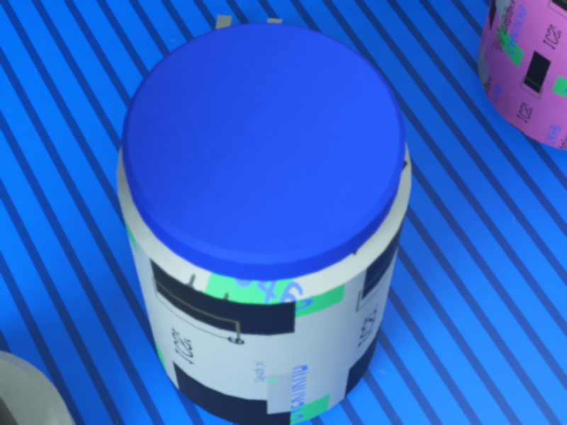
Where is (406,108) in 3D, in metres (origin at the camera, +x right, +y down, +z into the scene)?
(0.053, -0.045, 0.479)

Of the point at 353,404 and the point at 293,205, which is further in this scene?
the point at 353,404

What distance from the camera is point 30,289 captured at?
43.7 cm

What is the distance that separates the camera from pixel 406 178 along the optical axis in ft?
1.06

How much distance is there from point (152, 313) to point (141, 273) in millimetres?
26

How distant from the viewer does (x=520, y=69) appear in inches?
17.26

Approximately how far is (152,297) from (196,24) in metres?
0.19

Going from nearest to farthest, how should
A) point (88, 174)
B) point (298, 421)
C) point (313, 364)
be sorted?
1. point (313, 364)
2. point (298, 421)
3. point (88, 174)

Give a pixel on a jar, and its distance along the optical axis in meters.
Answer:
[264,217], 0.296 meters

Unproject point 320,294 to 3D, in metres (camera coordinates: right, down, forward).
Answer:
(0.010, 0.023, 0.307)

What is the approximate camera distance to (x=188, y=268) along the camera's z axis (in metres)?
0.31

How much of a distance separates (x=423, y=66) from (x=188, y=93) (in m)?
0.20

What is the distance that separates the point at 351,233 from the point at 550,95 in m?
0.17

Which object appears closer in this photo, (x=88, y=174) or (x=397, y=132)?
(x=397, y=132)

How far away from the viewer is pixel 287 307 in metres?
0.31

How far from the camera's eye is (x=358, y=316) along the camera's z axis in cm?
34.2

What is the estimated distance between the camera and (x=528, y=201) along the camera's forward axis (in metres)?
0.46

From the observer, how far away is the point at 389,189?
0.30m
